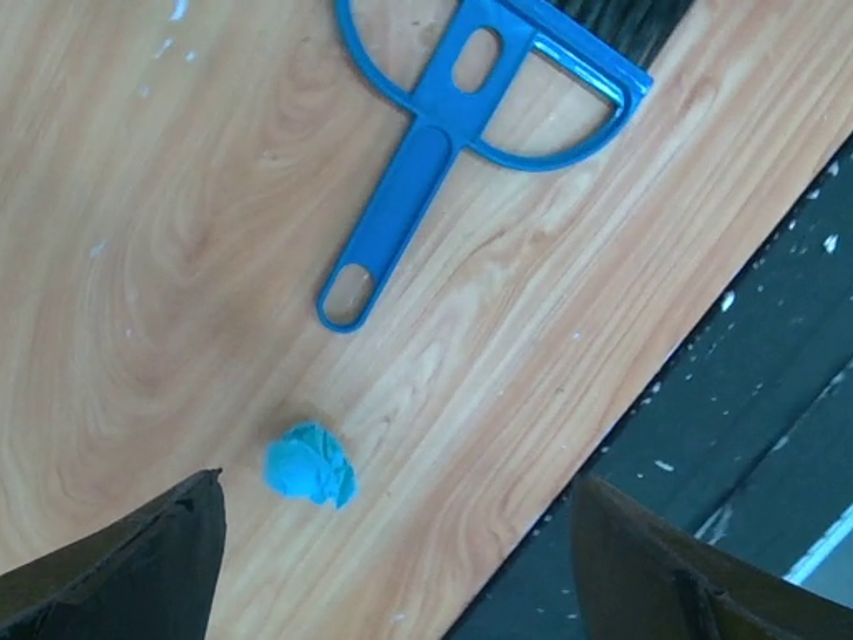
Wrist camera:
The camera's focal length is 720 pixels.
### In the photo, does the blue hand brush appear to the left of the hand? Format: JSON
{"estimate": false}

### How far must I push the gripper forward so the fingertips line up with the blue hand brush in inches? Format: JSON
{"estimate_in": 6.1}

